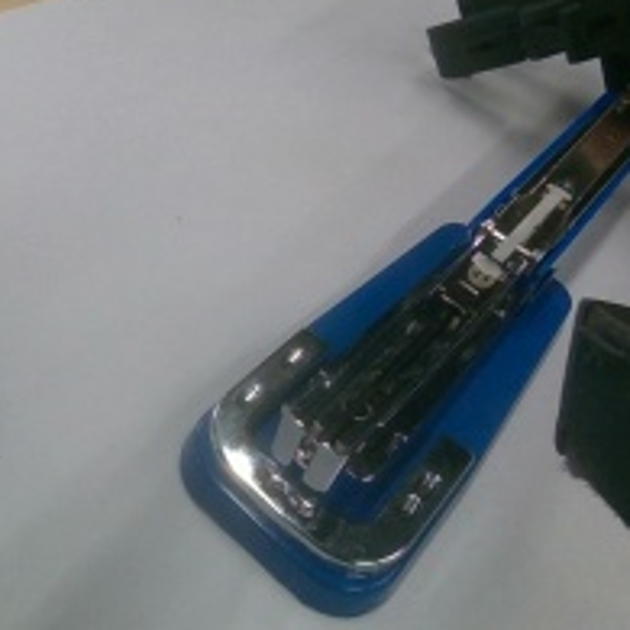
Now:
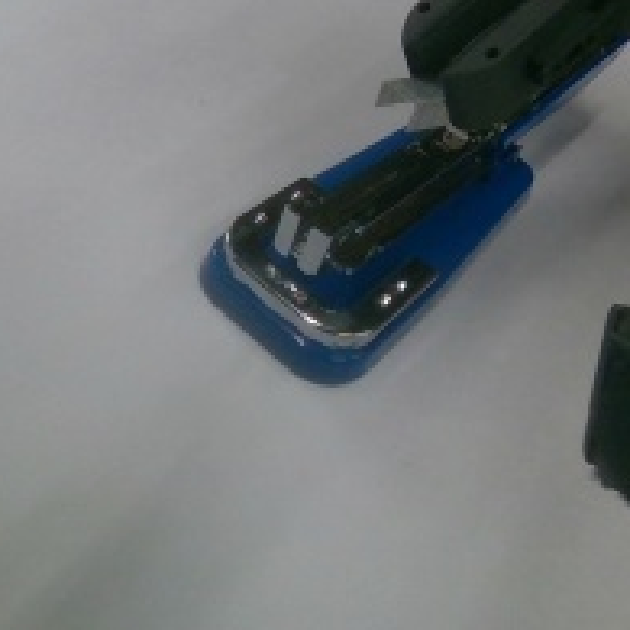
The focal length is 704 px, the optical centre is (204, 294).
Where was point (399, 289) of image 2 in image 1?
[428, 486]
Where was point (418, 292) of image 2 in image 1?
[452, 486]
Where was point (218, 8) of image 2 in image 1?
[200, 101]
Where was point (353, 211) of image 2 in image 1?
[370, 390]
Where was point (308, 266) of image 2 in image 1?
[318, 481]
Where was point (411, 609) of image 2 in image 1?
out of view
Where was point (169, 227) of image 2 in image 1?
[145, 396]
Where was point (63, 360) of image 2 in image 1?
[9, 603]
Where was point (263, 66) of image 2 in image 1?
[252, 172]
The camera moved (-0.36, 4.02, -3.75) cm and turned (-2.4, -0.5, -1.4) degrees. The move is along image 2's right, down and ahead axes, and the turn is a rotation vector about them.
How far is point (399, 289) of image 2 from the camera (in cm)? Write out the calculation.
Same point in image 1: (428, 486)
Lens distortion: small
With the camera's turn undone = (428, 486) rotated by (2.4, 0.5, 1.4) degrees = (428, 461)
Parallax in y = 461 − 289 = 172 px
Pixels from centre = 461 − 294 = 167 px
Depth = (focal length × move down − pixels from centre × move ahead) ÷ parallax = (704 × 4.02 − 167 × (-3.75)) ÷ 172 = (2830.08 − (-626.25)) ÷ 172 = 3456.33 ÷ 172 = 20.1 cm
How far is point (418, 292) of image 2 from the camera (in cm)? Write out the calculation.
Same point in image 1: (452, 486)
Lens distortion: small
With the camera's turn undone = (452, 486) rotated by (2.4, 0.5, 1.4) degrees = (452, 461)
Parallax in y = 461 − 292 = 169 px
Pixels from centre = 461 − 294 = 167 px
Depth = (focal length × move down − pixels from centre × move ahead) ÷ parallax = (704 × 4.02 − 167 × (-3.75)) ÷ 169 = (2830.08 − (-626.25)) ÷ 169 = 3456.33 ÷ 169 = 20.5 cm
